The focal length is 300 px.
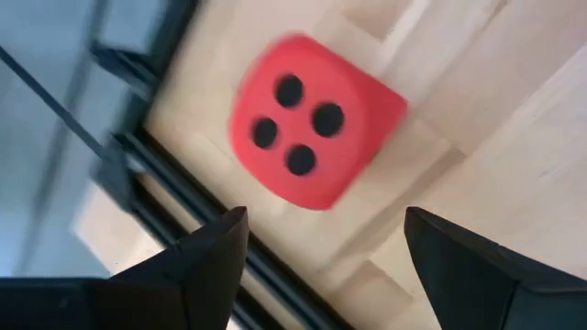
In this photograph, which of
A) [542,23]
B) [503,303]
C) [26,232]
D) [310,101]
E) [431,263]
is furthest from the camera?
[26,232]

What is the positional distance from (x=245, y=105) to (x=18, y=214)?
247.7cm

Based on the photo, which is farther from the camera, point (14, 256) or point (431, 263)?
point (14, 256)

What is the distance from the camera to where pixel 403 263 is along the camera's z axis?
0.22 meters

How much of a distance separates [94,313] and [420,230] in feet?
0.28

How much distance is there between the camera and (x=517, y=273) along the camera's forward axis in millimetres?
61

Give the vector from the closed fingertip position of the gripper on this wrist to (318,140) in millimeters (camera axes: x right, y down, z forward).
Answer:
(1, -33, 35)

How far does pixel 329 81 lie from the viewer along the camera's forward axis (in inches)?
5.50

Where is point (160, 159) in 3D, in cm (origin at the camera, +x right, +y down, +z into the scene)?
(-12.2, -0.9, 26.8)

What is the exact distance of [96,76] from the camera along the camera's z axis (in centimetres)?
144.6

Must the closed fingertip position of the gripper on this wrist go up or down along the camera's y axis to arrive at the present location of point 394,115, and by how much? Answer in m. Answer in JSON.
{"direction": "up", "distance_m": 0.043}

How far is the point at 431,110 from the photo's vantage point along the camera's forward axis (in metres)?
0.20

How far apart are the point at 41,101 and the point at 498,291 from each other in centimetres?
218.3

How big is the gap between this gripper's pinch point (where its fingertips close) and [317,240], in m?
0.14

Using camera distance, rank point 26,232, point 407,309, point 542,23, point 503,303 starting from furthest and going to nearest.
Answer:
point 26,232 → point 407,309 → point 542,23 → point 503,303

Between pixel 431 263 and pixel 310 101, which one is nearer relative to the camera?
pixel 431 263

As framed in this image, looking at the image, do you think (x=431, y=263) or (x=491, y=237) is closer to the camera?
(x=431, y=263)

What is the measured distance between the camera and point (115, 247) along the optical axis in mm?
326

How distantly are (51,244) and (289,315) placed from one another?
7.152 ft

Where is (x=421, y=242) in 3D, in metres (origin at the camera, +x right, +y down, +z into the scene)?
(0.040, 0.023, 0.094)

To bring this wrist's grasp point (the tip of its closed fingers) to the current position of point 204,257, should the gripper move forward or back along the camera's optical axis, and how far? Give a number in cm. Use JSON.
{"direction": "back", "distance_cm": 4.0}

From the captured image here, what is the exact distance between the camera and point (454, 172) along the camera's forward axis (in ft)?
0.65

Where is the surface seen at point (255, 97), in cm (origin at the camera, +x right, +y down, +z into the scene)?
(-2.1, -3.7, 15.7)

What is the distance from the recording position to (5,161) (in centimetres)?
184.7

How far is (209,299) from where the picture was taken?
2.88 inches

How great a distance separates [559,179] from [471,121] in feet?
0.20

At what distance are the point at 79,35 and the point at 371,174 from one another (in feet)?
5.86
